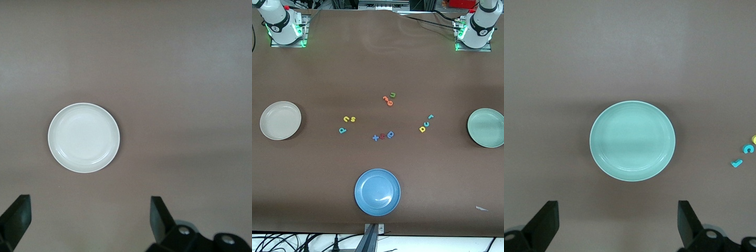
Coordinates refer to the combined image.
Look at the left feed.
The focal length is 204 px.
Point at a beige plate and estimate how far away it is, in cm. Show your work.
Pixel: (84, 138)
Endpoints: (48, 138), (120, 138)
Size in pixels = 120 - 48 = 72 px
Real size ≈ 19.9 cm
Distance from the camera = focal length · real size / size in pixels = 204 · 19.9 / 72 = 56.4 cm
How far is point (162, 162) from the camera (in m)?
0.591
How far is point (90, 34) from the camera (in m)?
0.536
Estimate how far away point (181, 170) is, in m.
0.593
